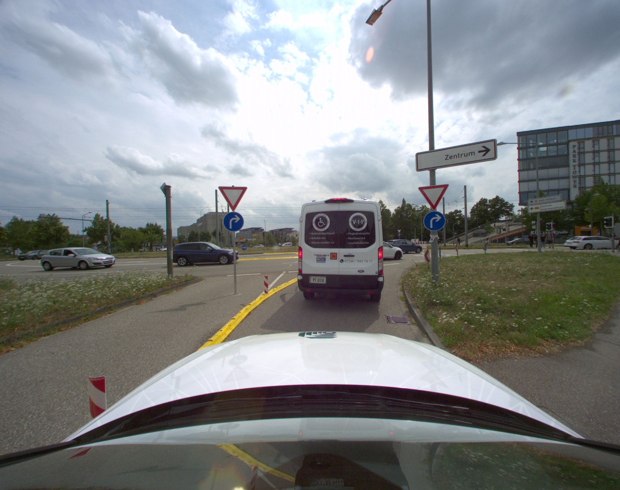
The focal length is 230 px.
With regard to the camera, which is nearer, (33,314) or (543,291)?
(33,314)

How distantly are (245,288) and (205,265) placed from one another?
9.59 meters

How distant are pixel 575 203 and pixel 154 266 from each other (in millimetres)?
76394

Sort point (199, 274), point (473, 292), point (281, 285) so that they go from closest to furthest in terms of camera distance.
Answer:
point (473, 292), point (281, 285), point (199, 274)

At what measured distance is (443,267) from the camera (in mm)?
10671

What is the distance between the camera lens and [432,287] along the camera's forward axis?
6483mm

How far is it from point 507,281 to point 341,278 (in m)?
5.67

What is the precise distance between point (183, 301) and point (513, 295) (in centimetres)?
821

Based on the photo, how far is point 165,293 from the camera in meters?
7.11

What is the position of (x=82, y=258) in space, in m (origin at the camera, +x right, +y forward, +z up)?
(-15.01, 15.02, -0.93)

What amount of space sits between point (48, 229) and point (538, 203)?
83397 mm

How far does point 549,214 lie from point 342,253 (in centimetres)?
6390

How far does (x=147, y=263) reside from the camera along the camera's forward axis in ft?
61.8

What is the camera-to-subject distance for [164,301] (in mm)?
6207

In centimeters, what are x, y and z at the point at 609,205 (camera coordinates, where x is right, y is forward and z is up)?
(4631, 3639, 595)

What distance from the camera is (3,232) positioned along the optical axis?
40052 millimetres

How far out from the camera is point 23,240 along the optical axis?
50.3 meters

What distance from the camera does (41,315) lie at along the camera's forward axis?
4.41 meters

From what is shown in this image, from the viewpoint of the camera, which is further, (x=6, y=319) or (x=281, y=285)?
(x=281, y=285)

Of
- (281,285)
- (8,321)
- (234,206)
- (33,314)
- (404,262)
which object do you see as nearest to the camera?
(8,321)

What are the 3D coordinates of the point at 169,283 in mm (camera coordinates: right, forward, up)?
(-4837, 7759, -1307)

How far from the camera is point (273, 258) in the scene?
19.7 metres

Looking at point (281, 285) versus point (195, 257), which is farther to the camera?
point (195, 257)
